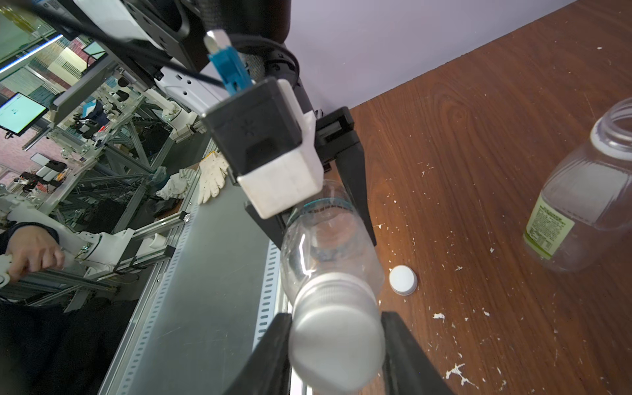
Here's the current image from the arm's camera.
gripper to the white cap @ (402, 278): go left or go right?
right

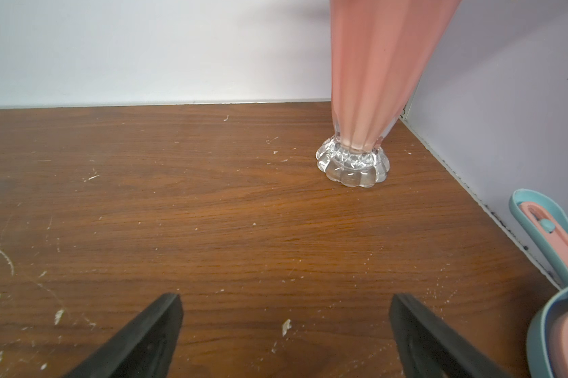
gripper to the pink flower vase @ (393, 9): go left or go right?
right

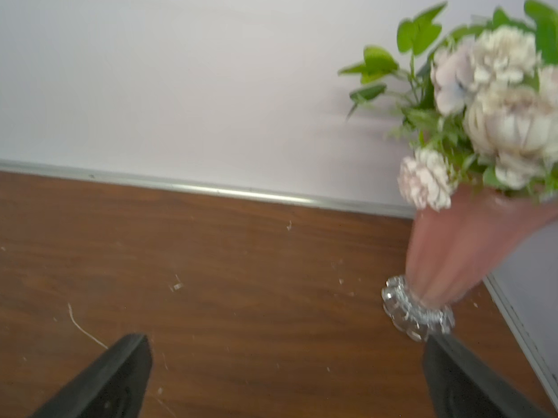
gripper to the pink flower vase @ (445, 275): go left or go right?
right

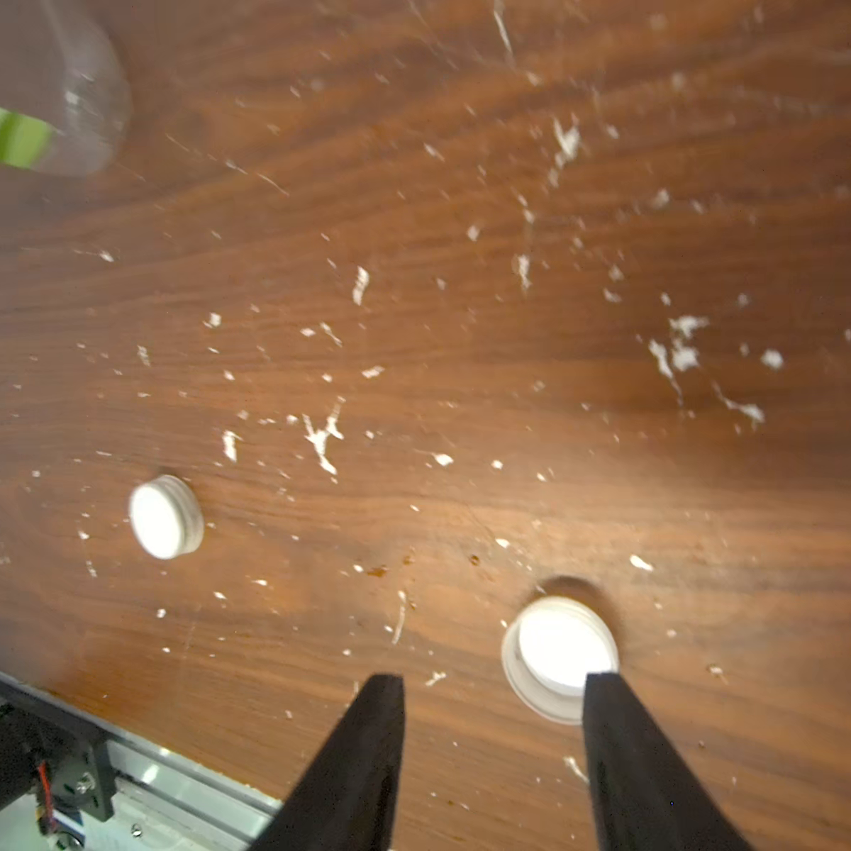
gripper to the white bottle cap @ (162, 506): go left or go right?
left

